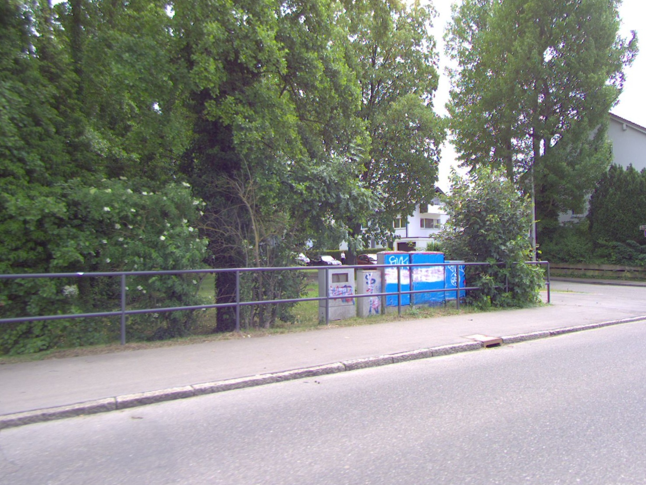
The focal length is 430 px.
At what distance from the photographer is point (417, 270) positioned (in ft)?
35.4

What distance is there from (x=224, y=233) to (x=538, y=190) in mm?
24456

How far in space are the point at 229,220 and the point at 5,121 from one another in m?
4.05

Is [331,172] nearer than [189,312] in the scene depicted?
No

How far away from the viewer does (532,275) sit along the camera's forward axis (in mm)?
12150

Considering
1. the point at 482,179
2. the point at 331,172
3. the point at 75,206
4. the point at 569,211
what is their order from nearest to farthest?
the point at 75,206, the point at 331,172, the point at 482,179, the point at 569,211

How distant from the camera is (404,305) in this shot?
1035 centimetres

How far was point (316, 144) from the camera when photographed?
9894 millimetres

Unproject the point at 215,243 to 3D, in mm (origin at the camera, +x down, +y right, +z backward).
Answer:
(15, -2131, -8581)

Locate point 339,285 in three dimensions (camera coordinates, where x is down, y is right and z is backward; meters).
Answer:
(0.92, 0.38, -9.62)

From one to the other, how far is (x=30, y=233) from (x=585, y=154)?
28791 mm

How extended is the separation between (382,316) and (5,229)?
7054mm

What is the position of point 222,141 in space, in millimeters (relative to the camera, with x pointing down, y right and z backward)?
(-2220, -2308, -9891)

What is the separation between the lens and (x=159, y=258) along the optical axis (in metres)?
7.35

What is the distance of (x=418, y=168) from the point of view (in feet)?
97.6

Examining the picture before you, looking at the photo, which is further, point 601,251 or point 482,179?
point 601,251

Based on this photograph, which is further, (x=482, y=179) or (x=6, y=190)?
(x=482, y=179)

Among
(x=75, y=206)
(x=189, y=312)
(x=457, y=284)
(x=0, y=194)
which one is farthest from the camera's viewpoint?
(x=457, y=284)

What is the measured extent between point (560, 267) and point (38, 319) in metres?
27.8

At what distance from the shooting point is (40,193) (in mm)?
6667

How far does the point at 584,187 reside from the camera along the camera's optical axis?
28434 mm

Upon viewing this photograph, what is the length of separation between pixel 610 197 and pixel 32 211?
27664mm

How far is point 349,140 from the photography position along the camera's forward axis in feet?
31.3
